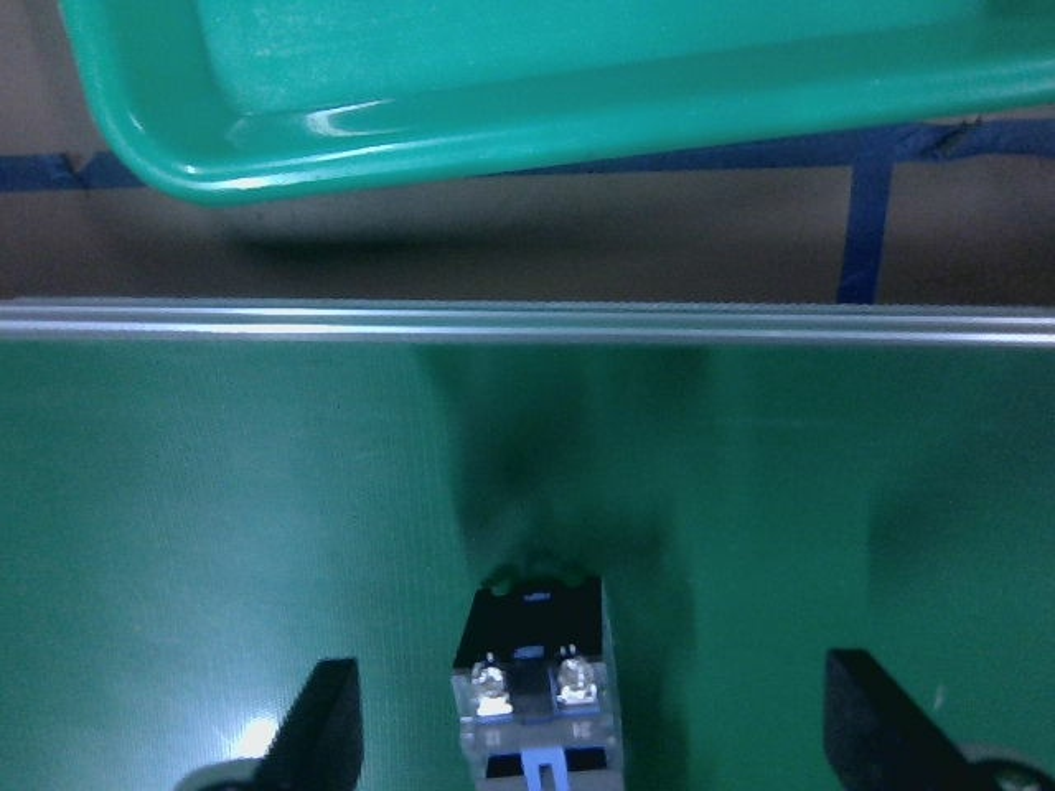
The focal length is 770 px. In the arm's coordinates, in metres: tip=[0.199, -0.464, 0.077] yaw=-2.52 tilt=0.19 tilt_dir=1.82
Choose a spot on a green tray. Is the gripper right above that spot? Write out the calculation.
Green tray: at (228, 99)
Where the gripper would land: (587, 671)
Offset right in the image ≈ -0.094 m
Offset up in the image ≈ 0.120 m
Image right, in the arm's axes = (cos(yaw), sin(yaw)) = (cos(-2.52), sin(-2.52)) = (-0.813, -0.582)
Image up, in the arm's axes = (-sin(yaw), cos(yaw)) = (0.582, -0.813)
Move = offset right × image right + offset up × image up = -0.094 × (-0.813, -0.582) + 0.120 × (0.582, -0.813) = (0.146, -0.043) m
Target = tip + move = (0.199, -0.464) + (0.146, -0.043) = (0.345, -0.507) m
Length of the move = √(0.146² + (-0.043)²) = 0.152 m
Lined up (within 0.02 m)? 0.152 ≥ 0.02, so no
